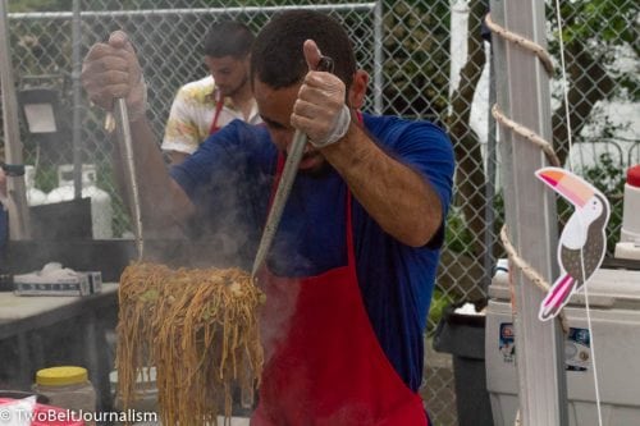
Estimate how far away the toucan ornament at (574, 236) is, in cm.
331.7
